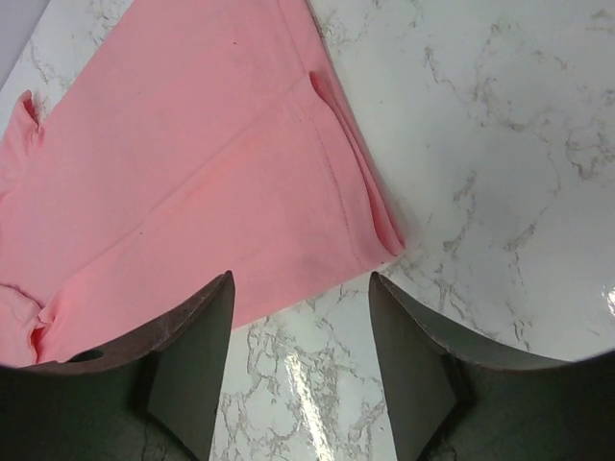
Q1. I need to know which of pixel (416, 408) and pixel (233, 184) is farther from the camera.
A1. pixel (233, 184)

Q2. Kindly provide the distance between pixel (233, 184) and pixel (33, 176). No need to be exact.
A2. about 370 millimeters

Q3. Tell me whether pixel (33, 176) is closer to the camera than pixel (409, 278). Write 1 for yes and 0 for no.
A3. 0

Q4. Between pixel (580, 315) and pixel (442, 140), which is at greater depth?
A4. pixel (442, 140)

